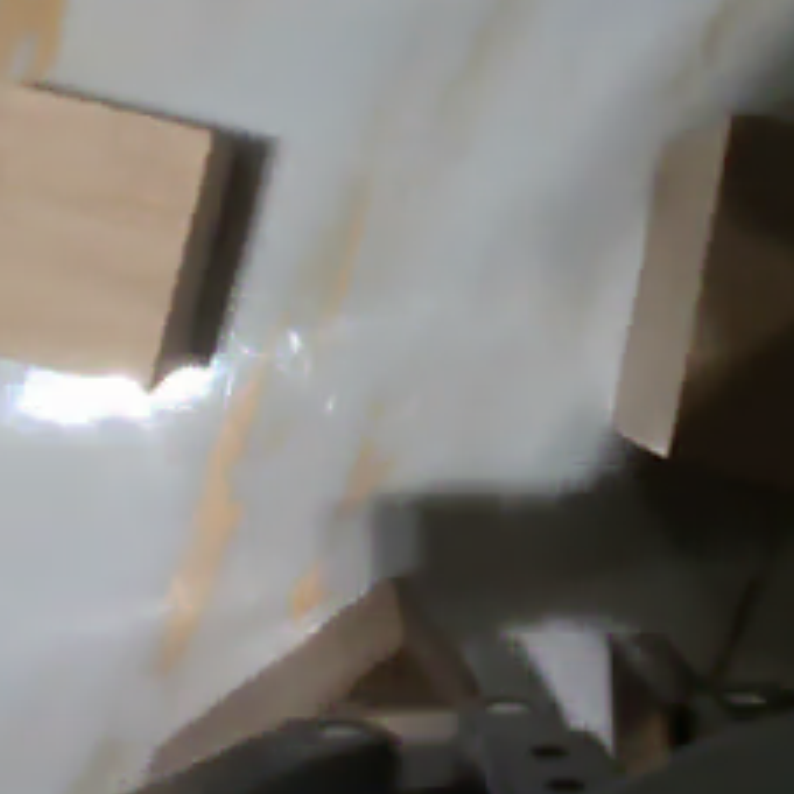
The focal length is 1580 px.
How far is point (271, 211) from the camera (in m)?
0.322
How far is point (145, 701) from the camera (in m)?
0.324
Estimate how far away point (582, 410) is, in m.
0.320
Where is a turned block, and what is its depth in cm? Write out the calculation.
Pixel: (61, 201)
Edges: (26, 361), (88, 102)
Apparent size = √((88 − 26)² + (361 − 102)²) = 266 px
Actual size ≈ 4.6 cm
Distance = focal length × actual size / apparent size = 1580 × 4.6 / 266 = 27.3 cm
